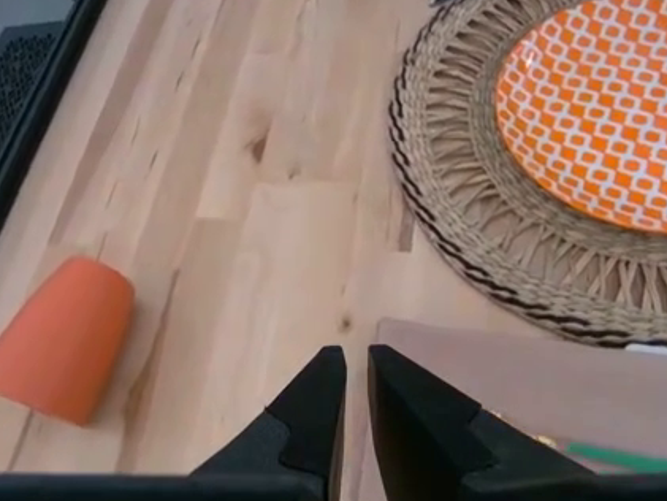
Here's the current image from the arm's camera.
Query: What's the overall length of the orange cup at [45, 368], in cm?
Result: 10.4 cm.
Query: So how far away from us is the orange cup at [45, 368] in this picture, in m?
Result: About 0.327 m from the camera.
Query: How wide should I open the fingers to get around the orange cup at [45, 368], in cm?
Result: It's about 7.1 cm across.
